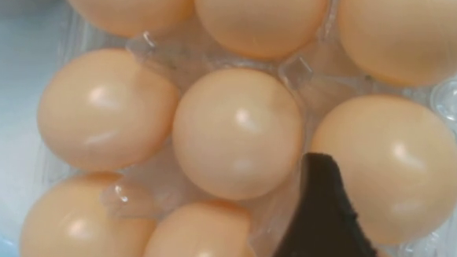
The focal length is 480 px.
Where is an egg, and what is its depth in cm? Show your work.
Position in the image: (105, 115)
Edge pixels: (54, 77), (158, 149)
Size in the image = √((158 - 54)² + (149 - 77)²) = 126 px
Physical size ≈ 4.4 cm
Distance from the camera = focal length · physical size / size in the image = 480 · 4.4 / 126 = 16.8 cm
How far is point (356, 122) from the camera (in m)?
0.142
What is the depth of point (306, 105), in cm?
16.8
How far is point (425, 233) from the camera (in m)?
0.142
